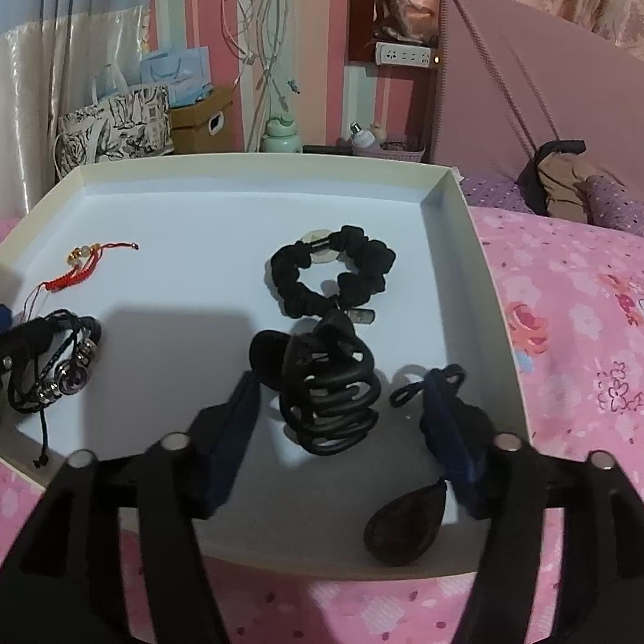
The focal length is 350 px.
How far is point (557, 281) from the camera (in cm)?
19.6
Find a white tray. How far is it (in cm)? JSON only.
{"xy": [182, 304], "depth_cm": 17.9}
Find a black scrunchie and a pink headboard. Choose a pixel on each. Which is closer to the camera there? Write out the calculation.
Black scrunchie: pixel (374, 259), depth ≈ 18.3 cm
Pink headboard: pixel (526, 78), depth ≈ 69.0 cm
Compare the depths: 18.3 < 69.0
Closer: black scrunchie
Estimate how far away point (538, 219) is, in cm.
26.0
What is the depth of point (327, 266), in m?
0.205
